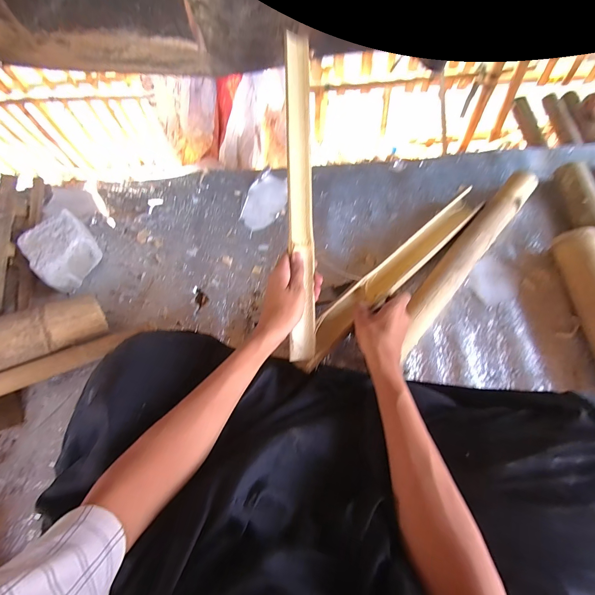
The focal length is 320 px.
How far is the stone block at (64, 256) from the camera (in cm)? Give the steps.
Edge pixels: (36, 225), (78, 288)
Physical size ≈ 16.1 cm
Size in pixels = sqrt((78 - 36)^2 + (288 - 225)^2) = 76 px
Depth = focal length * physical size / size in pixels = 320 * 16.1 / 76 = 67.8 cm
